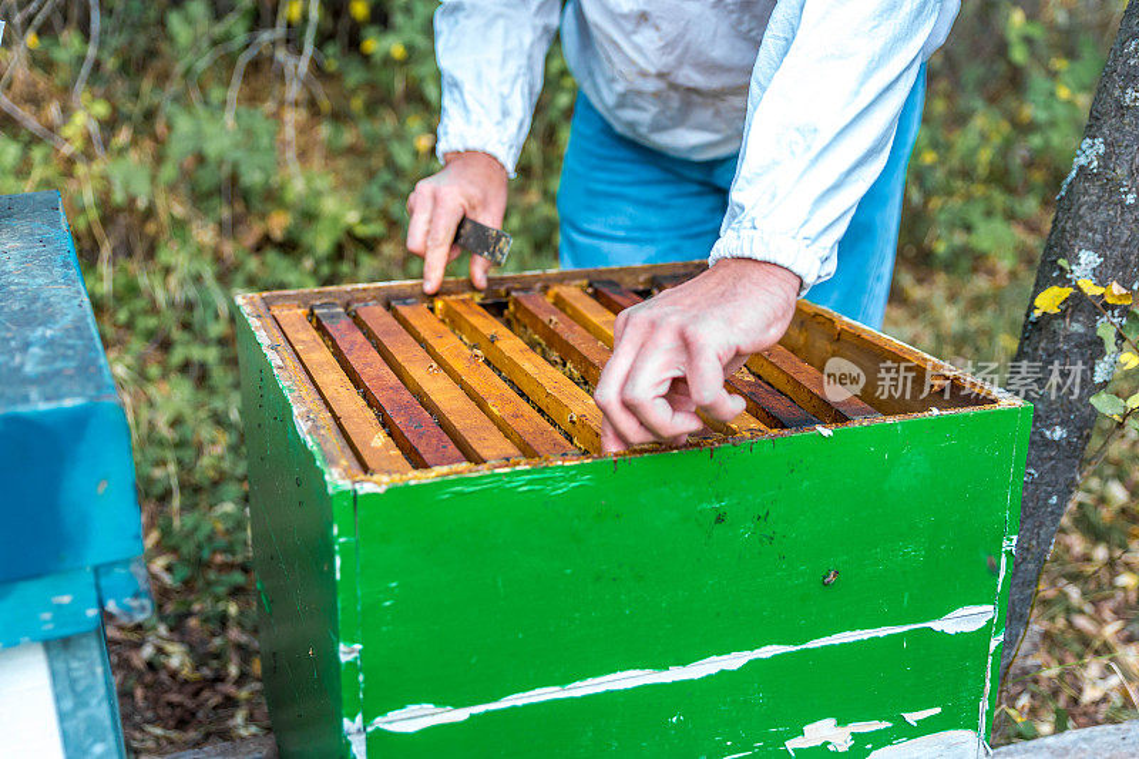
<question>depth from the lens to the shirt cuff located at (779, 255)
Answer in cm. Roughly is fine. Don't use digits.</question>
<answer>One hundred twenty-two centimetres.</answer>
